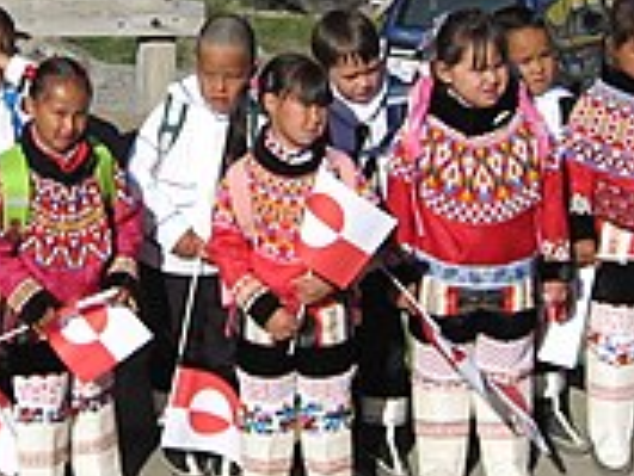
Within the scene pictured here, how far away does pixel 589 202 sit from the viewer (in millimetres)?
6674

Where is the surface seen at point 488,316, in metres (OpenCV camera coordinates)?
(0.44, 0.20, 6.40)

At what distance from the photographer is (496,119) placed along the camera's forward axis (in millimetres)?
6224

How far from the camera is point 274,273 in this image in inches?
237

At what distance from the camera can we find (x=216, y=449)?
21.5 feet

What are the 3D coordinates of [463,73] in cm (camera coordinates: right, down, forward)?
(36, -41, 617)

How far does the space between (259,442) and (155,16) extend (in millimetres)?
1727

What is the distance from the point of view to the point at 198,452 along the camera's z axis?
6.69 m

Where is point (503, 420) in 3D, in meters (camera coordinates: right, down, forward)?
(0.49, 0.49, 6.58)

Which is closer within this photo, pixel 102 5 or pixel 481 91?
pixel 481 91

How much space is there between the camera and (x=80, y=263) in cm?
608

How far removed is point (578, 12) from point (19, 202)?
41.9ft

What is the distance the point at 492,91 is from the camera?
20.3 ft

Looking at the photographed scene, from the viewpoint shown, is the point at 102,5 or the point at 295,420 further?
the point at 102,5

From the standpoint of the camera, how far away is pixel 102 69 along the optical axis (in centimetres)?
1937

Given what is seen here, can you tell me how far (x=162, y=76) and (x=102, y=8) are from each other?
0.29 metres

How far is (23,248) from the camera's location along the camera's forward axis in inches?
239

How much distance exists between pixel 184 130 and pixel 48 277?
586mm

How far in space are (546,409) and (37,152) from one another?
1901 mm

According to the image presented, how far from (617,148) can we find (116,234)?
1.41m

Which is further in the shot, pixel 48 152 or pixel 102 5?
pixel 102 5
